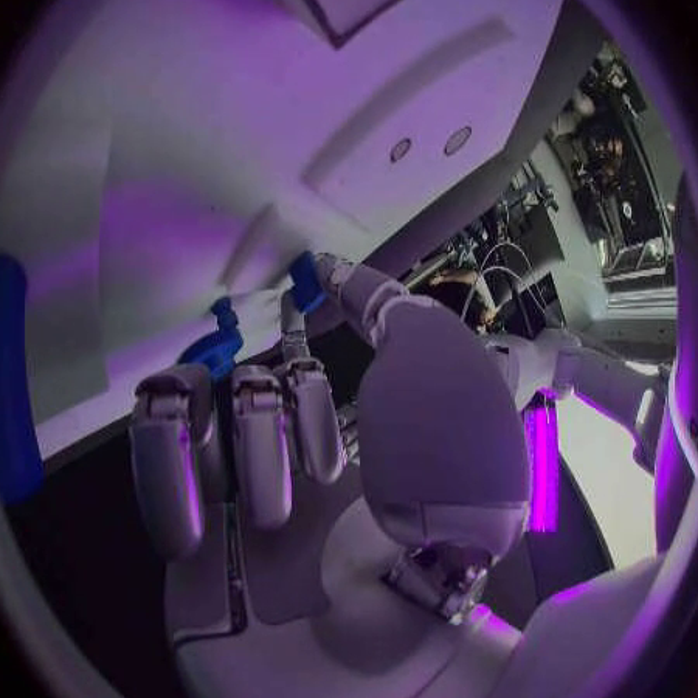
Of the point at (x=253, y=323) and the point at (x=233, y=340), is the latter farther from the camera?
nope

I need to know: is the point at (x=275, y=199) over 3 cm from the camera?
yep

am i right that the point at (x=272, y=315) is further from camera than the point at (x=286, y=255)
yep

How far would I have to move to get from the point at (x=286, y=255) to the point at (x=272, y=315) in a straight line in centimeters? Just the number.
10.0

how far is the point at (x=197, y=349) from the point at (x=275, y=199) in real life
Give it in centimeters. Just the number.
11.6

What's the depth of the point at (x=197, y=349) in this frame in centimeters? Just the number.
13.6

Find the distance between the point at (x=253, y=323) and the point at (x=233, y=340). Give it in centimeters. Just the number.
3.5

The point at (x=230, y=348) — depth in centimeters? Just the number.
16.2

